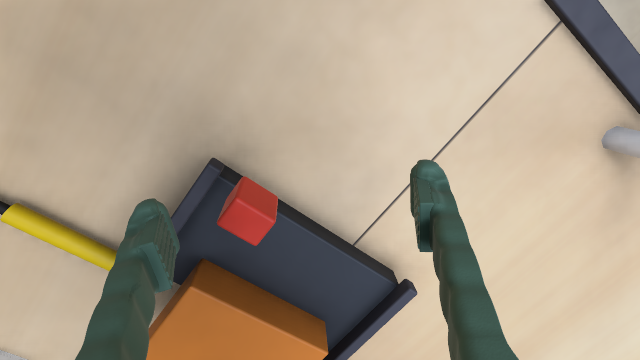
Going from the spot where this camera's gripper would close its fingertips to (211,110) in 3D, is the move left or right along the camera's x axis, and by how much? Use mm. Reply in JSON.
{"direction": "left", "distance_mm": 61}

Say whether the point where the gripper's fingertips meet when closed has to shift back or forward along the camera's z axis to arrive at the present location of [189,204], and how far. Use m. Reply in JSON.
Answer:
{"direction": "forward", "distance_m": 0.041}

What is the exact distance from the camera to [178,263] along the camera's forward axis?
251mm

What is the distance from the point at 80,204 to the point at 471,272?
0.273 metres

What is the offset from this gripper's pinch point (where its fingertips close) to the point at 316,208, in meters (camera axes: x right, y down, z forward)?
(0.012, 0.010, 0.090)

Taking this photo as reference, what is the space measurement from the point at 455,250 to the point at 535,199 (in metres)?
0.217

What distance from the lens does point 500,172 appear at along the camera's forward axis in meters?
0.264

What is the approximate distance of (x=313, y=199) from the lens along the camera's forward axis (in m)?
0.262

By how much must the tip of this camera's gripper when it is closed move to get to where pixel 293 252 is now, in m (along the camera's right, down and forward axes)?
(-0.006, 0.043, 0.079)

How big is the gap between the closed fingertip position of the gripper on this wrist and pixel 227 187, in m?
0.073

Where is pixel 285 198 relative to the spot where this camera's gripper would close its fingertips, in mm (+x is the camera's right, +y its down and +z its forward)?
(-13, 1, 84)

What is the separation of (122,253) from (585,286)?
39.7cm

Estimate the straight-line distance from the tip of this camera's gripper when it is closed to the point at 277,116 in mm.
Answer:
84

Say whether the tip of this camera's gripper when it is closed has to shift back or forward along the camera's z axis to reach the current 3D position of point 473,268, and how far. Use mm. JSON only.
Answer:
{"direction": "back", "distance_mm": 76}

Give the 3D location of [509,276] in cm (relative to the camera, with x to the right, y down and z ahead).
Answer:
(17.9, 9.1, 30.9)

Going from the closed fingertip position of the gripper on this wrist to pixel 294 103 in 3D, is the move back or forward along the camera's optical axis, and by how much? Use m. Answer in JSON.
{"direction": "forward", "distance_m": 0.055}

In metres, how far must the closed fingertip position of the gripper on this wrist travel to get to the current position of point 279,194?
0.084

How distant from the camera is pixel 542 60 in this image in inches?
9.10

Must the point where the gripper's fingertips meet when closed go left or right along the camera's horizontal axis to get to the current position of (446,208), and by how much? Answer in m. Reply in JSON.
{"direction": "right", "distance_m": 0.066}

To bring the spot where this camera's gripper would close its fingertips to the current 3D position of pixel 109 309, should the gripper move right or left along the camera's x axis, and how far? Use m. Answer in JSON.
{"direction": "left", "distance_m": 0.052}
